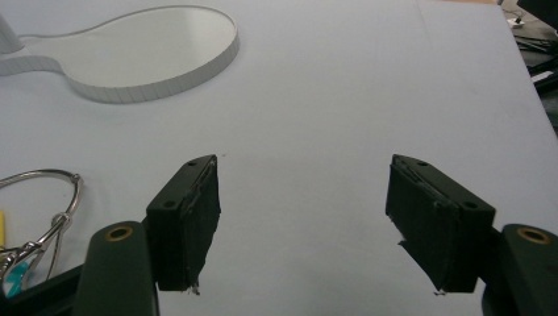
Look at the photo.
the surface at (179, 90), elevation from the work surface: 0mm
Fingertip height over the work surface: 57mm
